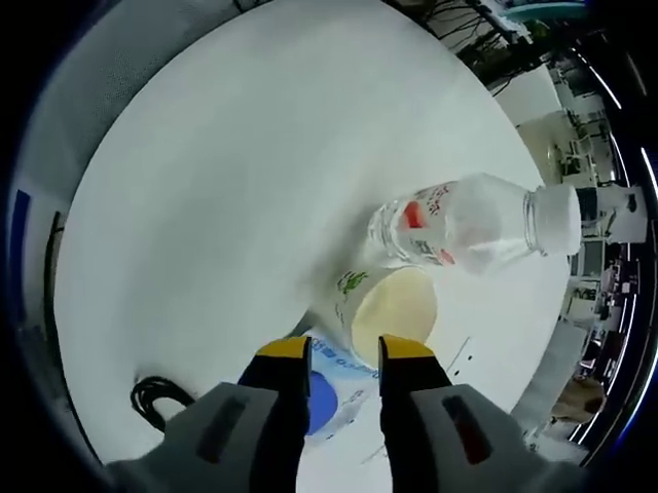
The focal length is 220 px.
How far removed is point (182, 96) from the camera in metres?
0.148

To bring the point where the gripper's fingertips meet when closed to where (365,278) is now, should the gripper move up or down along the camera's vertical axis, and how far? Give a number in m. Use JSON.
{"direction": "up", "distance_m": 0.028}

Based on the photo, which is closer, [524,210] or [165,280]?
[524,210]

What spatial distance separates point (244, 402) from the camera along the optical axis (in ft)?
0.167

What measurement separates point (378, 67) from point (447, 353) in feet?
1.337

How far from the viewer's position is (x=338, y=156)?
202 mm

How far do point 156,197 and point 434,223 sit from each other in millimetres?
233

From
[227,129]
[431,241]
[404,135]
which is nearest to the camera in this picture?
[431,241]

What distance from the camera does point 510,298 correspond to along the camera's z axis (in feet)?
0.990

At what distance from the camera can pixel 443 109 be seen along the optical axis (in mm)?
250

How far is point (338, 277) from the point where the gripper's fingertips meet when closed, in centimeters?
7.8

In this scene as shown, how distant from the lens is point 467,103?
270 millimetres

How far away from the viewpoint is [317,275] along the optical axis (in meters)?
0.196

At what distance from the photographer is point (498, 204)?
0.277ft

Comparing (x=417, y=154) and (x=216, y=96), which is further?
(x=417, y=154)

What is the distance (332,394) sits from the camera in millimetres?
186

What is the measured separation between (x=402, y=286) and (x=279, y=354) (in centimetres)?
8.6

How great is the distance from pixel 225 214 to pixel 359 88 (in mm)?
202

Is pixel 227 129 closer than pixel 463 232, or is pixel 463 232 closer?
pixel 463 232

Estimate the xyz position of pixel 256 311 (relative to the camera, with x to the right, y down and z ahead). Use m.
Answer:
(-0.077, 0.066, 0.179)

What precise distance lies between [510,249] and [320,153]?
0.581 feet

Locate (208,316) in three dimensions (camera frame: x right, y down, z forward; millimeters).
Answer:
(-123, 72, 164)

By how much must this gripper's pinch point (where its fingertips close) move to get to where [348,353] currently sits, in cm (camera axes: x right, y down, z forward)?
(-0.5, 4.7, 4.7)

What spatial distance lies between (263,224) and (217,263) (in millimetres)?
55

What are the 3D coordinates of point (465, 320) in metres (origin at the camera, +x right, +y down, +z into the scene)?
(0.178, 0.117, 0.259)

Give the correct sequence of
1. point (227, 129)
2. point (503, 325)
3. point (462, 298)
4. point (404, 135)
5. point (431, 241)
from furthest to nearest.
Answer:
point (503, 325), point (462, 298), point (404, 135), point (227, 129), point (431, 241)

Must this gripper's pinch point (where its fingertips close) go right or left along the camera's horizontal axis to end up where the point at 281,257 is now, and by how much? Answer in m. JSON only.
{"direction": "left", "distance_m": 0.064}
